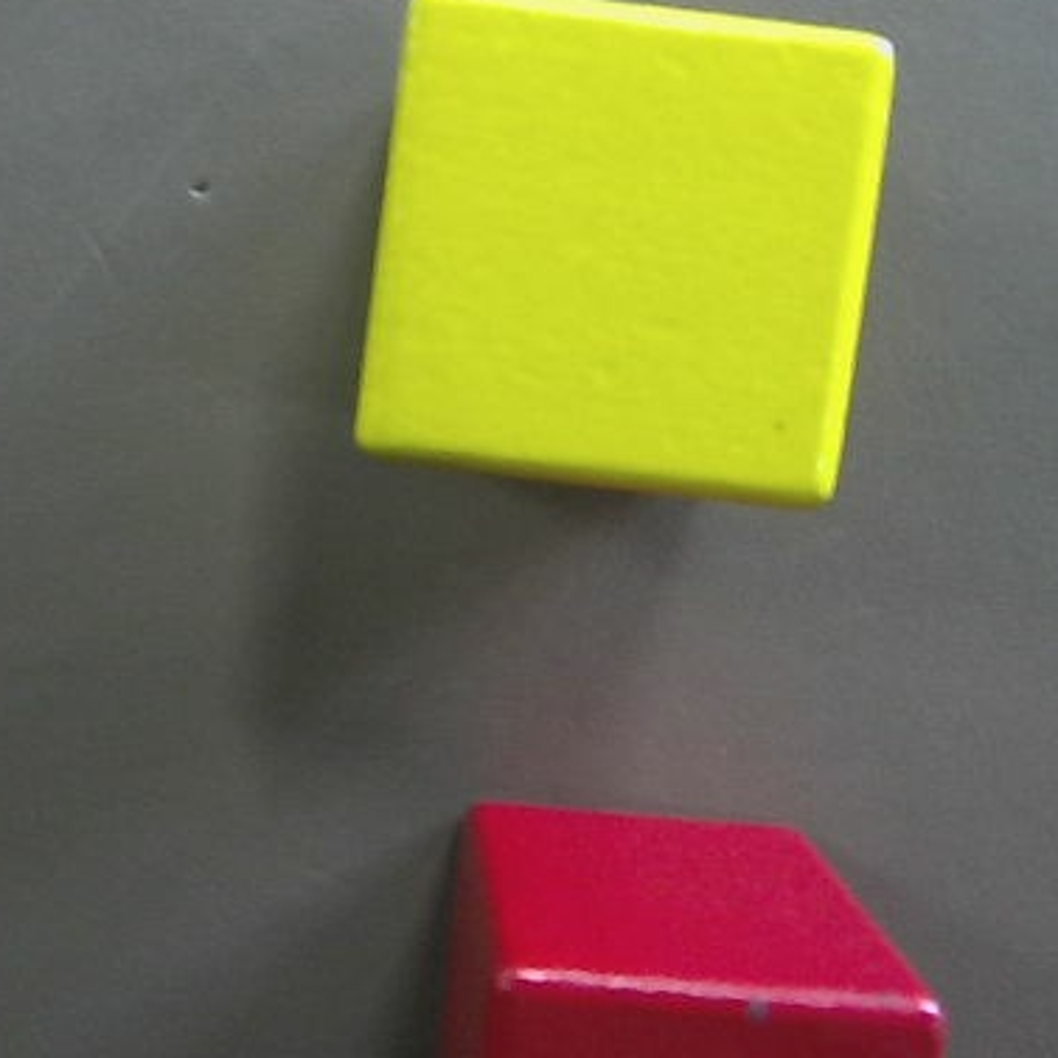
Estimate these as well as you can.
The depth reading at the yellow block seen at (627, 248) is 130 millimetres.
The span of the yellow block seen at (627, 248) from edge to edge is 49 millimetres.
